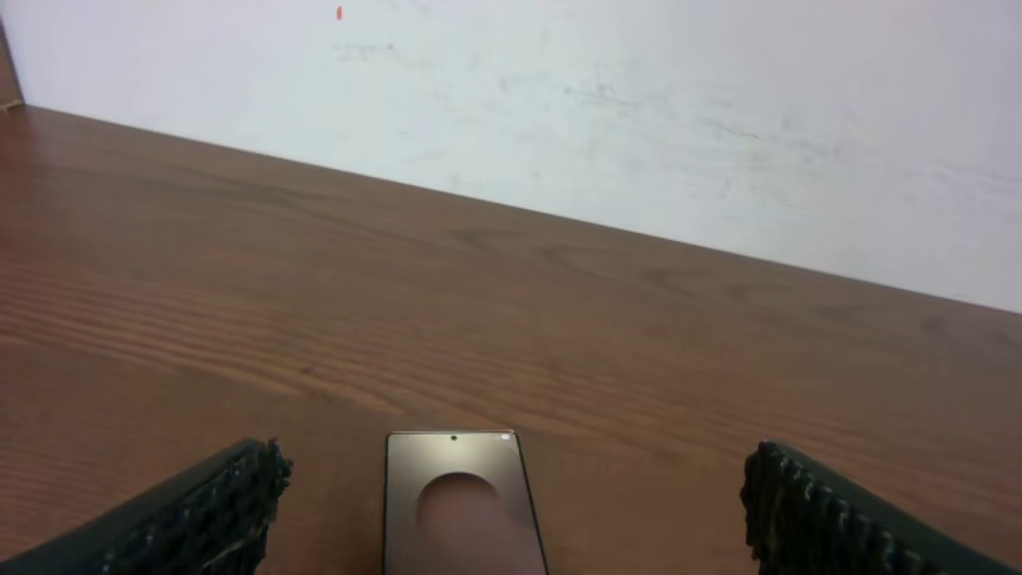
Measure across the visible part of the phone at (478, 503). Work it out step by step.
Actual size: about 7.5 cm
Opposite edges: (385, 503), (530, 503)
Apparent size = 530 - 385 = 145 px
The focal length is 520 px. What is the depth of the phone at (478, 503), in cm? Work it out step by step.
Depth = focal length * actual size / apparent size = 520 * 7.5 / 145 = 26.9 cm
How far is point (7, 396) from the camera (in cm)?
27.2
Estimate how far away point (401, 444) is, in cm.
28.7
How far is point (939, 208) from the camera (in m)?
0.604
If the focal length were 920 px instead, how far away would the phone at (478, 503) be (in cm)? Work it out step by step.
Depth = focal length * actual size / apparent size = 920 * 7.5 / 145 = 47.6 cm
